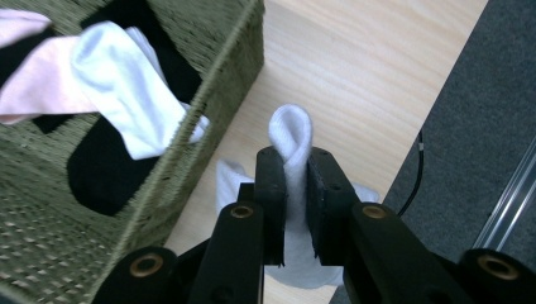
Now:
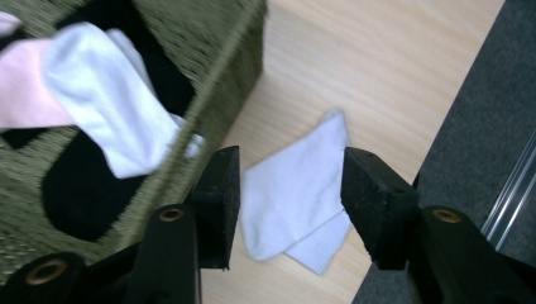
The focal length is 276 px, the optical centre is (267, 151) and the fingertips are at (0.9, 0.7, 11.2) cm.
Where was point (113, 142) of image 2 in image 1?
[130, 127]
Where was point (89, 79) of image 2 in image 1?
[111, 70]
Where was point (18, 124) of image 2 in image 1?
[48, 111]
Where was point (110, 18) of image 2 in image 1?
[129, 17]
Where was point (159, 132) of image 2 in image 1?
[171, 118]
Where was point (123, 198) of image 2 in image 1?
[137, 177]
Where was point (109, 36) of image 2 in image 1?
[128, 33]
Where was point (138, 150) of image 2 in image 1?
[152, 133]
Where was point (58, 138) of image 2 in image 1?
[82, 124]
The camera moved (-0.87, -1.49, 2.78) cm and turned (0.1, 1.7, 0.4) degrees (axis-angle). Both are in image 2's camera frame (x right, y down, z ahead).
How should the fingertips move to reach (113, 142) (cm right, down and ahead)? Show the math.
Same point in image 1: (130, 127)
Lens distortion: small
With the camera's turn undone = (130, 127) rotated by (-0.1, -1.7, -0.4) degrees = (119, 128)
Shift in y = 128 - 142 = -14 px
Pixels from centre = 128 - 151 = -23 px
Depth = (focal length * move down - pixels from centre * move ahead) / shift = (276 * (-1.49) - (-23) * 2.78) / (-14) = (-411.24 - (-63.94)) / (-14) = -347.3 / (-14) = 24.8 cm
Right of the camera ~ -14.0 cm
Down from the camera ~ -0.8 cm
Offset = (right, down, depth) - fingertips = (-14.0, -0.8, 24.8) - (0.9, 0.7, 11.2) = (-14.9, -1.5, 13.6) cm
If I closed now, would that point be between the fingertips? no
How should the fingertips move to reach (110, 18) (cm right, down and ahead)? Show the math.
Same point in image 1: (129, 17)
Lens distortion: small
With the camera's turn undone = (129, 17) rotated by (-0.1, -1.7, -0.4) degrees = (118, 17)
Shift in x = 118 - 110 = 8 px, too small to triangulate
Depth ~ 25.5 cm
Right of the camera ~ -14.7 cm
Down from the camera ~ -12.5 cm
Offset = (right, down, depth) - fingertips = (-14.7, -12.5, 25.5) - (0.9, 0.7, 11.2) = (-15.6, -13.2, 14.3) cm
If I closed now, would that point be between the fingertips? no
